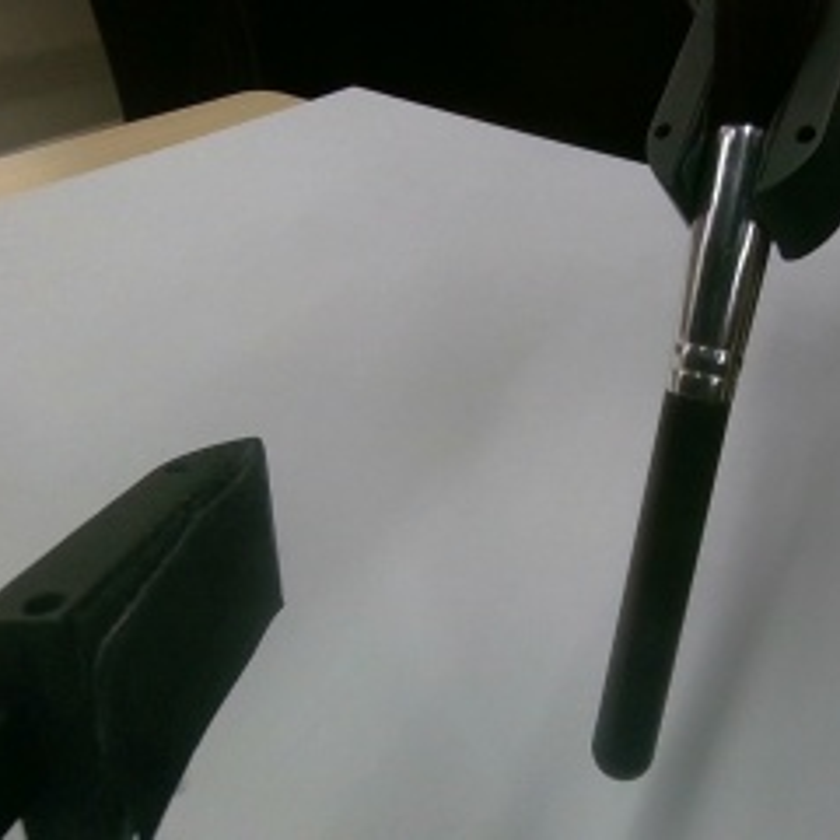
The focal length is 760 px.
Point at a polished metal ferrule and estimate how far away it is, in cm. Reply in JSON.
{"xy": [729, 243], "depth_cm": 12.4}
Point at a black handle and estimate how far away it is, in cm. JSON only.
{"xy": [691, 421], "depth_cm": 12.7}
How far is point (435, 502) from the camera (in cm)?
25.5
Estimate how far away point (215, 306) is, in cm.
33.5
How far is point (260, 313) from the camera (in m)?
0.335
